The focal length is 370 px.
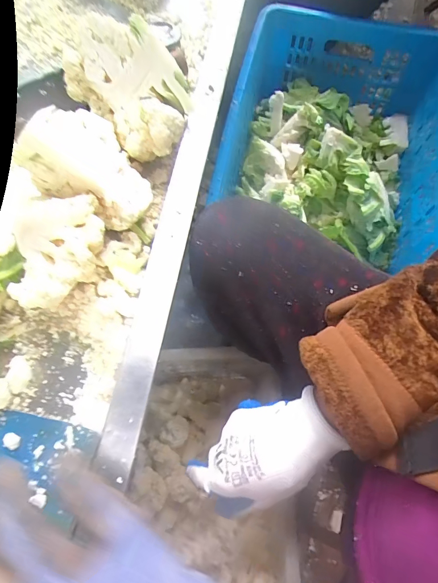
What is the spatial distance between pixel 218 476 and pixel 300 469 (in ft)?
0.242

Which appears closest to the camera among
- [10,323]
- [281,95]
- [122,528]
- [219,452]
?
[122,528]

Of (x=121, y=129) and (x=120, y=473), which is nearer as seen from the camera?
(x=120, y=473)

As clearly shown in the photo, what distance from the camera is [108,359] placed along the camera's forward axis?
0.371 m

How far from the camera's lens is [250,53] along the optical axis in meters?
0.658

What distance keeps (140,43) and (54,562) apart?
45.8 cm

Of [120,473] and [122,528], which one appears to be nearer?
[122,528]

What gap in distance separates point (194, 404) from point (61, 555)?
39.6cm

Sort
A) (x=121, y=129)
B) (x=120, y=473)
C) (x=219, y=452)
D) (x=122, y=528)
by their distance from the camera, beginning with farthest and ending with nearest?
1. (x=121, y=129)
2. (x=219, y=452)
3. (x=120, y=473)
4. (x=122, y=528)

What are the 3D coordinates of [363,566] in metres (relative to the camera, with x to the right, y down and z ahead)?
(0.111, 0.211, 0.284)

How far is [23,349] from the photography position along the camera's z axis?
386mm

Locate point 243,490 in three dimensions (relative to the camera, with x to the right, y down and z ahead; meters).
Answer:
(0.021, 0.172, 0.320)

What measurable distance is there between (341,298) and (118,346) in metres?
0.222

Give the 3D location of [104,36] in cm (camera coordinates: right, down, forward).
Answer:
(-12.6, -28.2, 40.9)

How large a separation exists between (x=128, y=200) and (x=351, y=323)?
0.830 ft

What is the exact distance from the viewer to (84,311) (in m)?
0.387

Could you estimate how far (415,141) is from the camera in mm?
714

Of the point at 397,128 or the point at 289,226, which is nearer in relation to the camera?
the point at 289,226

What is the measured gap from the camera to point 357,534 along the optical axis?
0.294m

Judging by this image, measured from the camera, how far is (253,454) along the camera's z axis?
323mm

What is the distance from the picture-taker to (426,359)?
0.272 metres

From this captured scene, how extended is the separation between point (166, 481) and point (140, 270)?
31.7 centimetres

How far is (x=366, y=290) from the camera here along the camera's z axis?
34.7cm
